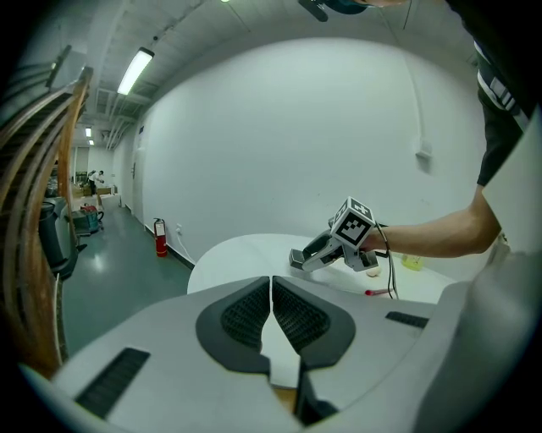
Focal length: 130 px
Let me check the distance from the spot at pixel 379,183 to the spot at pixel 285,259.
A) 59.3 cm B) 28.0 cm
A)
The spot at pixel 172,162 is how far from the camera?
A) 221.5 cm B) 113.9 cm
B)
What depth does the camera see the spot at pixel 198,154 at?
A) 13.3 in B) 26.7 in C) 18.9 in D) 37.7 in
D)
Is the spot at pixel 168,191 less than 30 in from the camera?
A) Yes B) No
B)
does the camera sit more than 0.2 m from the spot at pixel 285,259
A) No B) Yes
B)
